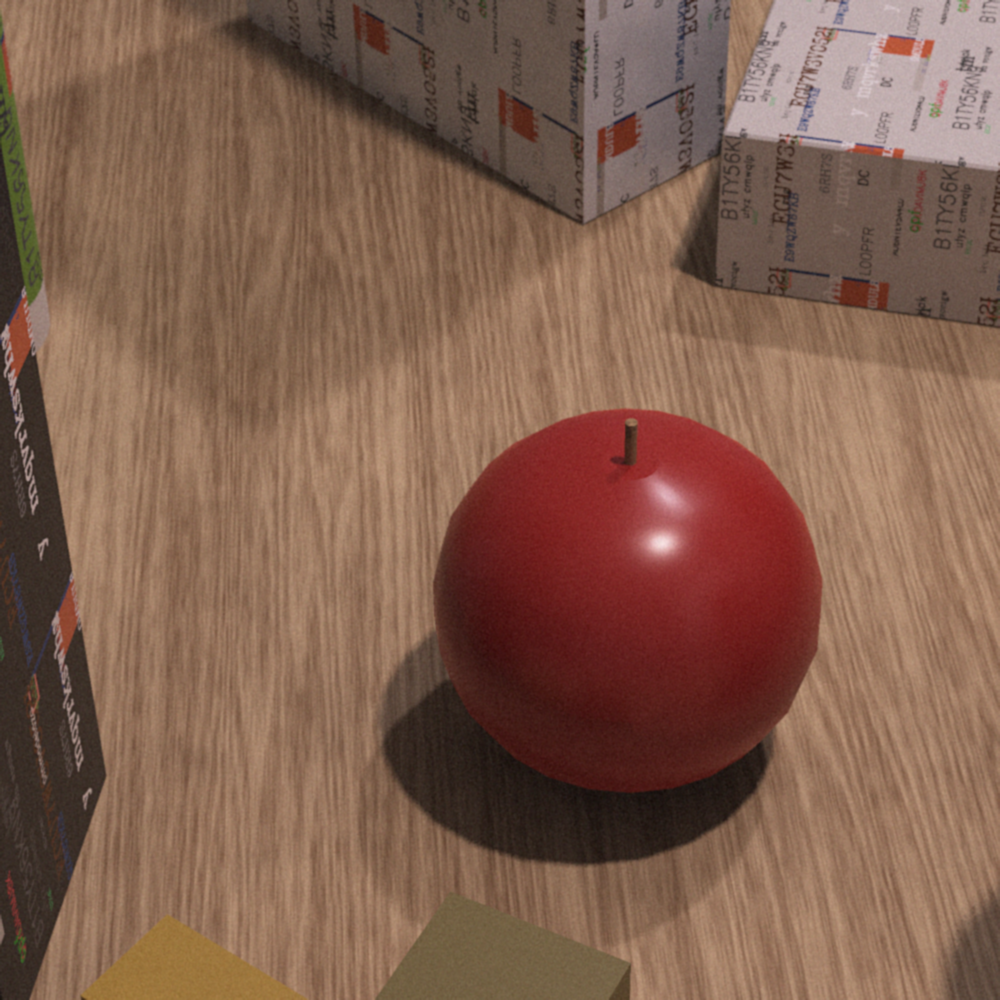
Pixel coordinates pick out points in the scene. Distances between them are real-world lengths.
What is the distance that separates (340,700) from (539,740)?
7.1cm

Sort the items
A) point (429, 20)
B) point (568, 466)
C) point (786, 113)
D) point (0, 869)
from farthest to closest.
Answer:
point (429, 20) → point (786, 113) → point (568, 466) → point (0, 869)

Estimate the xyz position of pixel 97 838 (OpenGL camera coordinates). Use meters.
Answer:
(-0.086, -0.072, -0.539)

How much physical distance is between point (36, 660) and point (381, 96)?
31.4 cm

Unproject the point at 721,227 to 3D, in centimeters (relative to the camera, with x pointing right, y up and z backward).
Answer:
(5.9, 7.3, -67.5)

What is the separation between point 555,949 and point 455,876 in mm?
66

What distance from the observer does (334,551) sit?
23.95 inches

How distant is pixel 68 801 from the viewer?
0.523 meters

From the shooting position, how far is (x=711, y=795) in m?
0.546

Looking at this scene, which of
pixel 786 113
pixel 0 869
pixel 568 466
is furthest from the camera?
pixel 786 113

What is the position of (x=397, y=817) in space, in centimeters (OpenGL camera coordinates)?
(-2.2, -6.8, -54.2)

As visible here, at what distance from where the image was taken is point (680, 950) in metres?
0.514

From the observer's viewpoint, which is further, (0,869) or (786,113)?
(786,113)

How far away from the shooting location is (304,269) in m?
0.698

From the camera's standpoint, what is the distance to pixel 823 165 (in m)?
0.655

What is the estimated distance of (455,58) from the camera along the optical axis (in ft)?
2.372

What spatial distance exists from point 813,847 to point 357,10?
32.6cm

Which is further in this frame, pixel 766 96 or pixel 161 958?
pixel 766 96

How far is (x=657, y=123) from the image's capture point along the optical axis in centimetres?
71.2

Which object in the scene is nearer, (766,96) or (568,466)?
(568,466)

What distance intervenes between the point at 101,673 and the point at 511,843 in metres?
0.107

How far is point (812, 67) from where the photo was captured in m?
0.680

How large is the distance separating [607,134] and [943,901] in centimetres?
26.3
